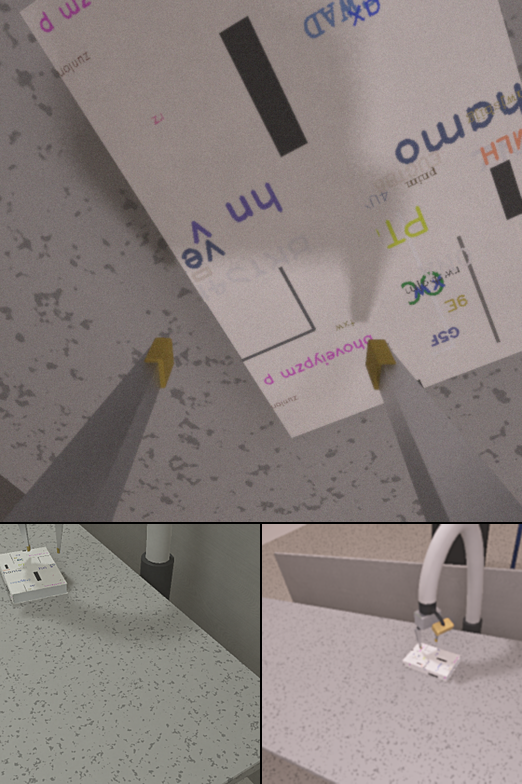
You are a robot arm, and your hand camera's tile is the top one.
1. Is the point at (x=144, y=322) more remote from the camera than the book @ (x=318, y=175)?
yes
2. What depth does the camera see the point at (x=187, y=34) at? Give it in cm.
The depth is 13.4cm.
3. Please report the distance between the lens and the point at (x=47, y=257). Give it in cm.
Close to 19.4cm.
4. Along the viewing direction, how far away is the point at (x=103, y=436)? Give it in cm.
It's roughly 10.9cm from the lens.
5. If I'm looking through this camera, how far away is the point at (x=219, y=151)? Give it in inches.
Depth: 5.8in.
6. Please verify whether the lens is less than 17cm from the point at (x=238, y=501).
no
